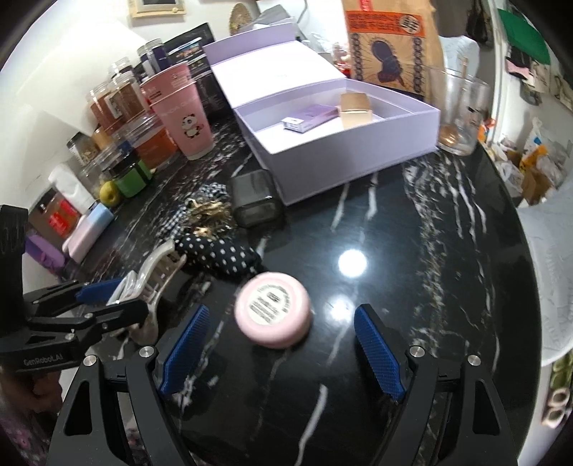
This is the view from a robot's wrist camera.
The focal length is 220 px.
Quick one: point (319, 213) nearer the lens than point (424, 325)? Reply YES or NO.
NO
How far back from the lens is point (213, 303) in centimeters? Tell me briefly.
Somewhere near 16.9 centimeters.
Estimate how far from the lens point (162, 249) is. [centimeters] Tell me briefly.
Depth: 16.4 centimeters.
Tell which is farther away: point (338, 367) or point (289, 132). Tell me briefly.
Point (289, 132), by depth.
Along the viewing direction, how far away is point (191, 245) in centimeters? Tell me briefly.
Close to 17.4 centimeters.
